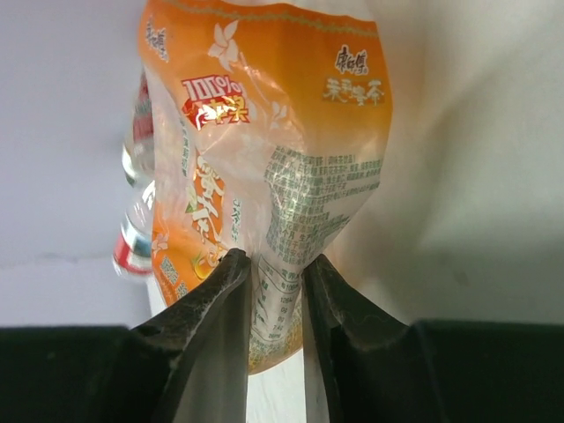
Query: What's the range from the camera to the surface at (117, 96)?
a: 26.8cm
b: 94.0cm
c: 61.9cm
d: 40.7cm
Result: d
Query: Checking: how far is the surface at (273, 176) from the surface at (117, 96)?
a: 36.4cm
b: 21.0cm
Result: a
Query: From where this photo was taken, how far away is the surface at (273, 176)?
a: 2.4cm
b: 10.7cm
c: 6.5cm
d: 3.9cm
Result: b
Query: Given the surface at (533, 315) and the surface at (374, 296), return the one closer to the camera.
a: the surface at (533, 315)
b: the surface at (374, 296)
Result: a
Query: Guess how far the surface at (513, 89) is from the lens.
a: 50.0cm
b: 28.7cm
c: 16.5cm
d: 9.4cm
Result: d
